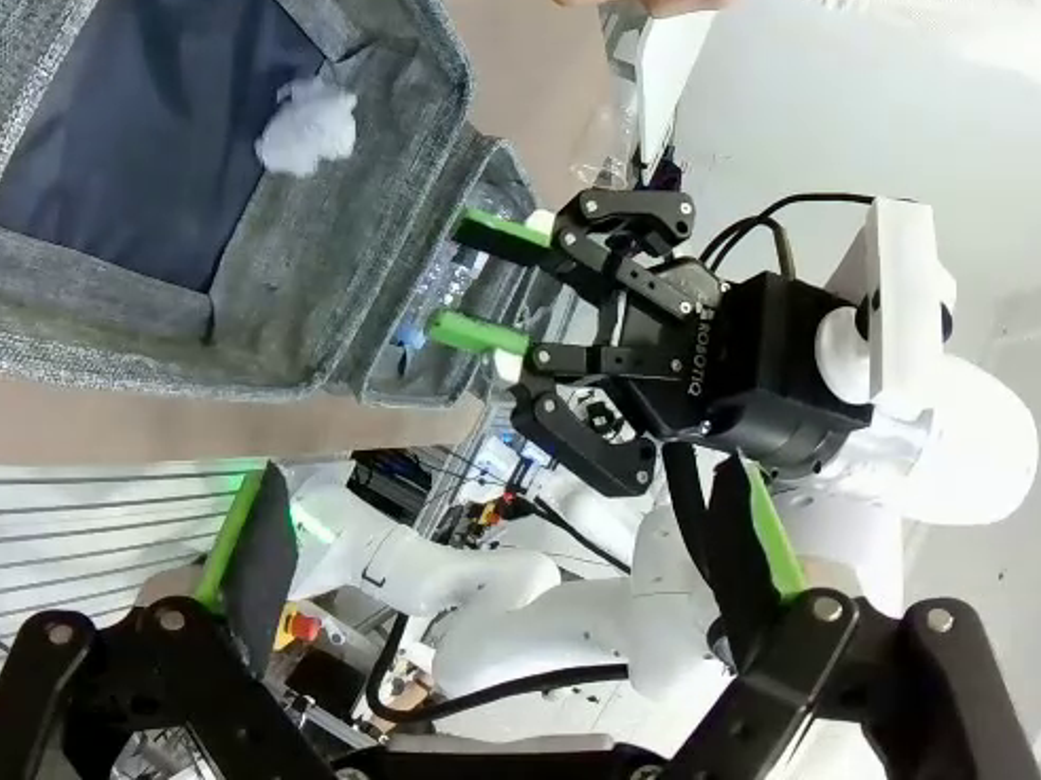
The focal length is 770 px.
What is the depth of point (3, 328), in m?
0.24
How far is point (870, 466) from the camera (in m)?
0.31
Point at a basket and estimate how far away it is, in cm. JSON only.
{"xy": [1, 83], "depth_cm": 19.3}
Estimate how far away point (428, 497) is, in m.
2.13
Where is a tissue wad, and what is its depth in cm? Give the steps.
Position in the image: (305, 125)
Edges: (291, 174), (333, 86)
Size in pixels = √((333 − 291)² + (174 − 86)²) = 98 px
True size ≈ 6.0 cm
Distance = focal length × true size ÷ size in pixels = 770 × 6.0 ÷ 98 = 47.1 cm
